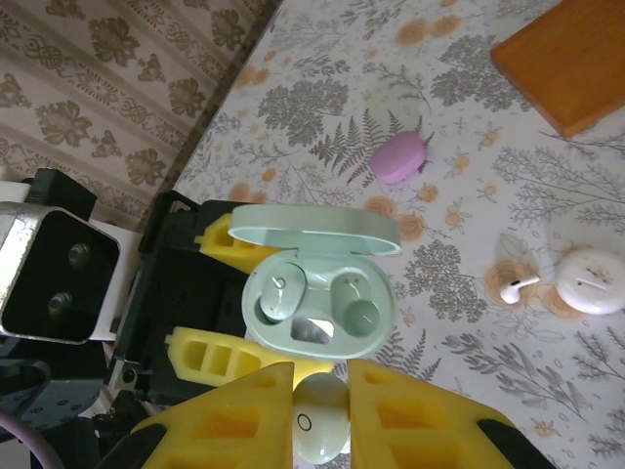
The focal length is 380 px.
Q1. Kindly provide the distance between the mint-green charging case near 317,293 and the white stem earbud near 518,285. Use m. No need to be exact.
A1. About 0.23 meters apart.

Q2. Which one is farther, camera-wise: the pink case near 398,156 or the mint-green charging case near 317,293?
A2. The pink case is more distant.

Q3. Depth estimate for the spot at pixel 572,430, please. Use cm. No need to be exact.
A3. Somewhere near 27 centimeters.

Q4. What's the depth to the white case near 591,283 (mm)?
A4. I'd estimate 274 millimeters.

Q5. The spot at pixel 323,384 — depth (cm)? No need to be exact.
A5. It's roughly 9 centimeters from the lens.

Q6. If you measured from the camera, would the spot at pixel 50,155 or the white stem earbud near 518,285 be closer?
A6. The white stem earbud near 518,285 is closer.

